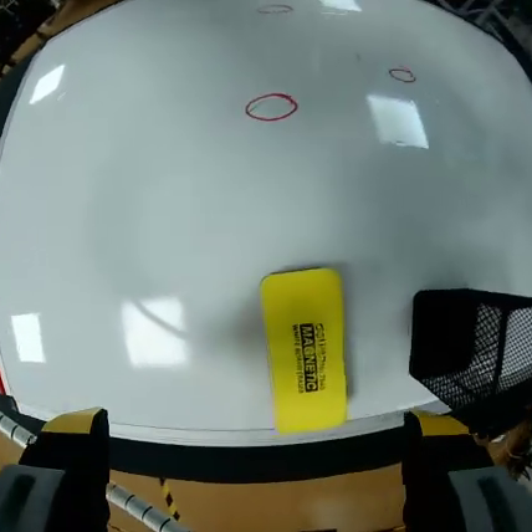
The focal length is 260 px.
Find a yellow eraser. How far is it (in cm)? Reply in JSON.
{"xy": [301, 301], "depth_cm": 15.6}
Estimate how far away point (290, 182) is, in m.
0.17
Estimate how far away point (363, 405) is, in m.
0.19
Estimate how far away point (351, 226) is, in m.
0.17
